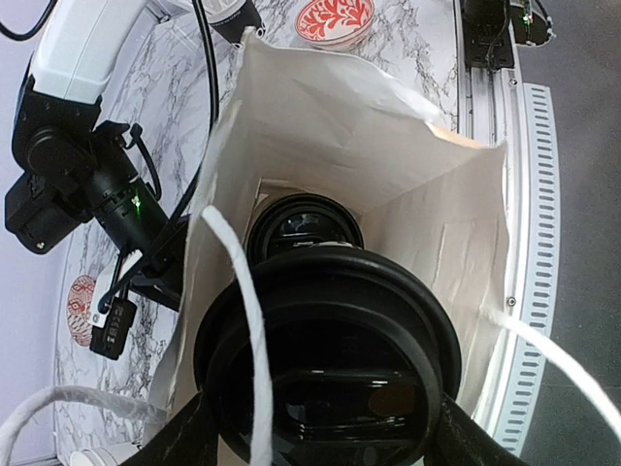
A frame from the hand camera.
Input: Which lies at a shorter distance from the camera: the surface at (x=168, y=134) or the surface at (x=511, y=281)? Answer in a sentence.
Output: From the camera's viewpoint, the closer of the surface at (x=168, y=134) and the surface at (x=511, y=281) is the surface at (x=511, y=281).
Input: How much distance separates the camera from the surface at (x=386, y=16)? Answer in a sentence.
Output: The camera sees the surface at (x=386, y=16) at a depth of 419 mm.
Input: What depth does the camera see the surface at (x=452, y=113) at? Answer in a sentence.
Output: In this image, the depth of the surface at (x=452, y=113) is roughly 357 mm.
